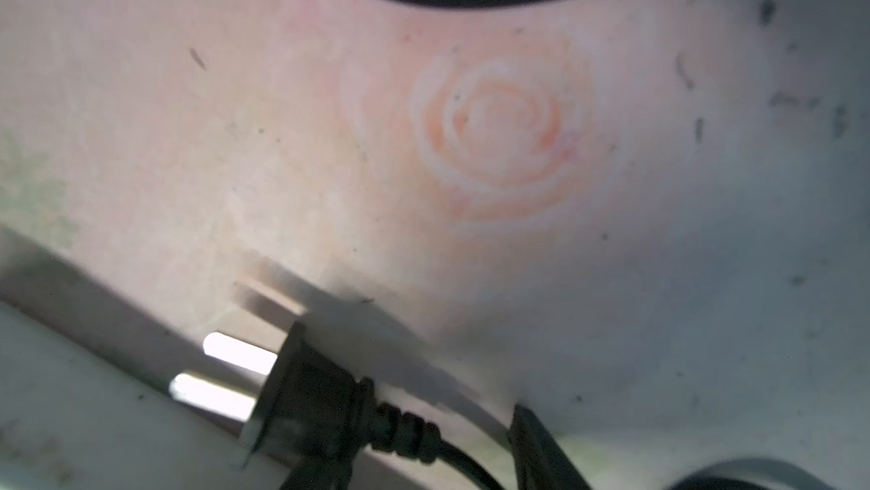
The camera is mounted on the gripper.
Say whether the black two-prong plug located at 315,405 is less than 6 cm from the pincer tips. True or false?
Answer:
true
